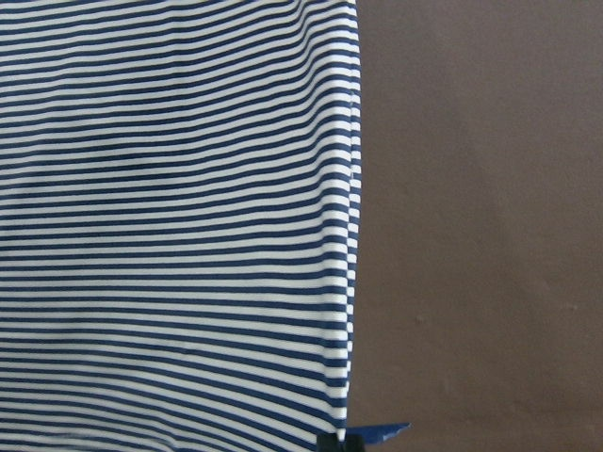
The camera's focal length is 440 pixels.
**Tell me the distance from the viewpoint to pixel column 427, row 42.**
~22.6cm

**Camera-wise, pixel column 308, row 421 or pixel column 122, row 402, which is closer?**
pixel column 308, row 421

**Please tell me the depth of pixel column 155, row 258 as seen from the camera.**
~21.6cm

**Depth estimate for pixel column 164, row 163, please.**
~22.5cm

